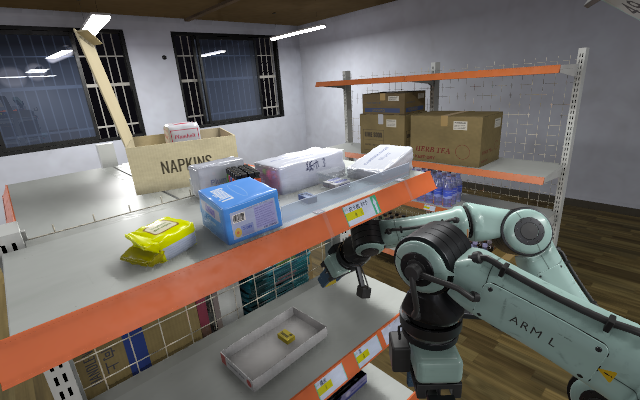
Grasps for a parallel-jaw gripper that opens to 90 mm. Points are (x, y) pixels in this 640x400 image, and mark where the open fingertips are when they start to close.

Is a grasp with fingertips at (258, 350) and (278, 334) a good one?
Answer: No

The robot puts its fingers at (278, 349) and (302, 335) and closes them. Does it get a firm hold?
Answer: Yes

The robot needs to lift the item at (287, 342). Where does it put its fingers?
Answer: [[275, 344], [299, 336]]

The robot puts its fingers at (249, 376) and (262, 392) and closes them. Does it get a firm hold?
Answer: No

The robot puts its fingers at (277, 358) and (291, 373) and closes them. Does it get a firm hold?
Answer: Yes

